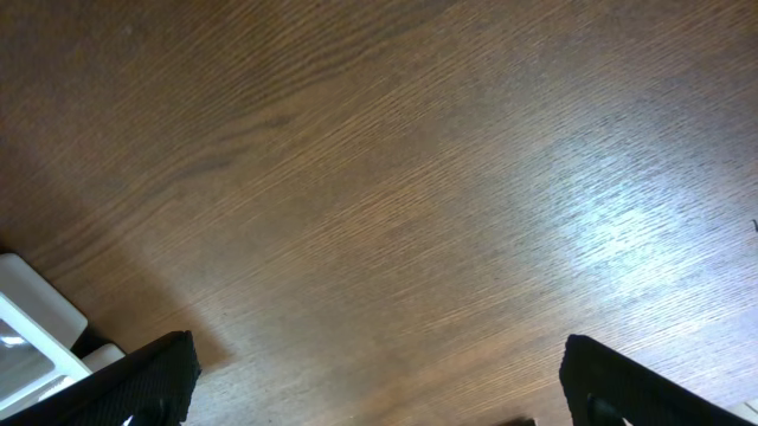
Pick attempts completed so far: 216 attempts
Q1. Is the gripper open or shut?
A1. The gripper is open, with its two black fingers spread wide apart.

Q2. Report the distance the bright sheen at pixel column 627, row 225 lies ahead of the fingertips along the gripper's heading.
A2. 158 millimeters

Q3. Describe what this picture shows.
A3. A gripper's view looks down on a mostly bare brown wood-grain surface, with part of a white object at the left edge and light reflecting on the right.

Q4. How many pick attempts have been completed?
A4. 216 attempts

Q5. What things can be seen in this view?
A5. There is a brown wood-grain surface, a partly visible white object at the lower left, two black gripper fingers, and a small dark object at the bottom edge.

